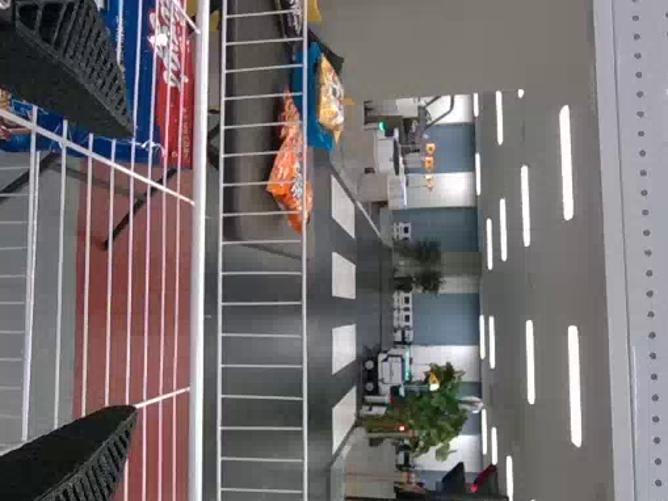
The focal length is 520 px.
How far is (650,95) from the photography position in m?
0.410

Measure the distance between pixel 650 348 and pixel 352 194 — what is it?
6542mm

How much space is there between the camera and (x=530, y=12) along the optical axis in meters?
1.664

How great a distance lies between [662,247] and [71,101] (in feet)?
1.351

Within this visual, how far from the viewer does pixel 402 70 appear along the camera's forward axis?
1.966m

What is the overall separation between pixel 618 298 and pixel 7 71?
1.335 feet

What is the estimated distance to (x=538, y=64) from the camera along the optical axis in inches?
76.44

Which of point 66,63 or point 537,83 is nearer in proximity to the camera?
point 66,63

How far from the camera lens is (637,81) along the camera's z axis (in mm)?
413

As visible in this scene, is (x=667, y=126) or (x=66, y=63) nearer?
(x=66, y=63)

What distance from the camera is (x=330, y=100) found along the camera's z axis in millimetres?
1510

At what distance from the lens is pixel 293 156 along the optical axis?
51.76 inches

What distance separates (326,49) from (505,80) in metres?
0.810

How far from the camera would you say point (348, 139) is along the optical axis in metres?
6.265

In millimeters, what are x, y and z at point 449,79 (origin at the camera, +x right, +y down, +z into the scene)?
(449, -666, 2023)

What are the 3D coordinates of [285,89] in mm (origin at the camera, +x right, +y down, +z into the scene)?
(-130, -433, 1411)

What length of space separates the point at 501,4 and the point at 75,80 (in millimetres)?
1770

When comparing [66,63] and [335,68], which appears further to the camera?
[335,68]

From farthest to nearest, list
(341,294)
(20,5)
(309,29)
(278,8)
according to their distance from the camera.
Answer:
(341,294)
(309,29)
(278,8)
(20,5)

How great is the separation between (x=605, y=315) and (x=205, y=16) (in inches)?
17.02

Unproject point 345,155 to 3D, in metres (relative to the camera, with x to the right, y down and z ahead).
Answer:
(0.143, -1.135, 6.236)

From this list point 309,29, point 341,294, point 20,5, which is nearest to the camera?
point 20,5

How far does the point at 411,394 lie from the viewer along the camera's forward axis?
7.281 m
